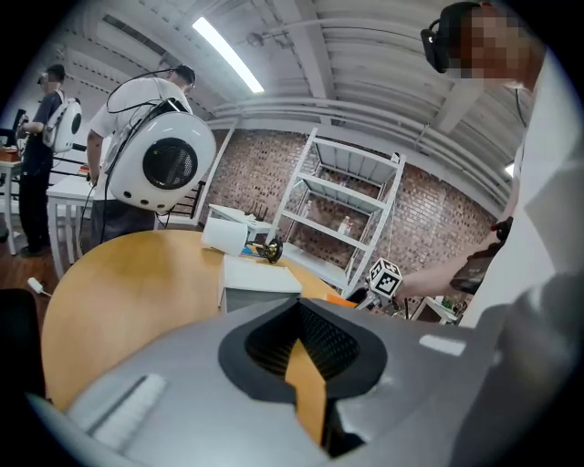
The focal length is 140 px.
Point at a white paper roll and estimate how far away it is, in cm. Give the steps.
Location: (225, 235)
Endpoints: (204, 228), (245, 242)
Span in the image = √((245 − 204)² + (242 − 228)²) = 43 px
Real span ≈ 17.8 cm
Depth = focal length × real span / span in the image = 140 × 17.8 / 43 = 58.0 cm
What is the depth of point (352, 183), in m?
1.991
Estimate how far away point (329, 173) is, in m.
2.100
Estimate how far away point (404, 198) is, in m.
1.714
